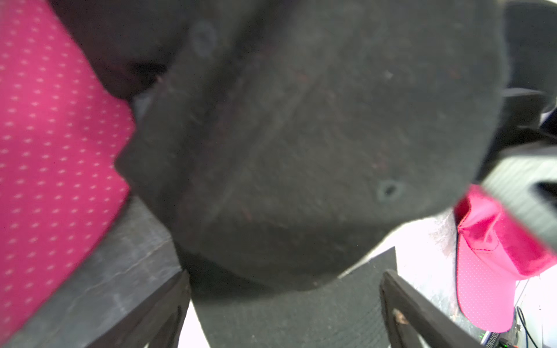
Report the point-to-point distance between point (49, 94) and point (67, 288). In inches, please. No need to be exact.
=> ~3 inches
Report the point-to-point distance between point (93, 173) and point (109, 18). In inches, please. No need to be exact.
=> ~2 inches
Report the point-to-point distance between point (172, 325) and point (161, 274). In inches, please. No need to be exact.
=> ~1 inch
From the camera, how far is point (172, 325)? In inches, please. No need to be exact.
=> The depth is 3 inches.
